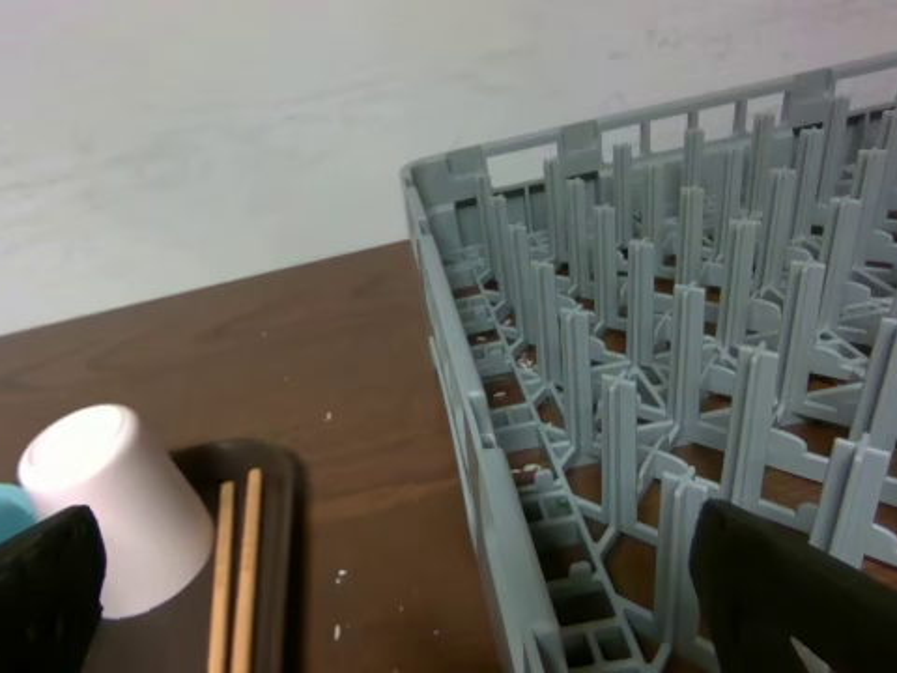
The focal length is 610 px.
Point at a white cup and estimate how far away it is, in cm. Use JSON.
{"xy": [96, 464], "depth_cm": 26.6}
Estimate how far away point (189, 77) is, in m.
0.53
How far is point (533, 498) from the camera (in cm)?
28.6
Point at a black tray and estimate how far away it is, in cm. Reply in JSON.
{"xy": [154, 642], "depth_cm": 27.7}
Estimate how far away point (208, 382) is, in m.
0.47
